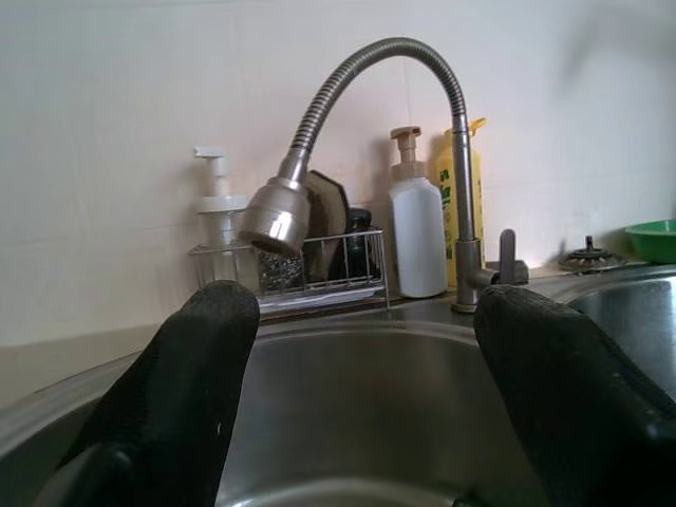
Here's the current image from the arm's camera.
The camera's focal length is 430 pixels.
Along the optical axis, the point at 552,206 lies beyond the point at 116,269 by 0.078 m.
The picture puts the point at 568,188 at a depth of 0.550 m.
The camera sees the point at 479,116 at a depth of 0.517 m.
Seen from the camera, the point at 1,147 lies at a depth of 0.439 m.
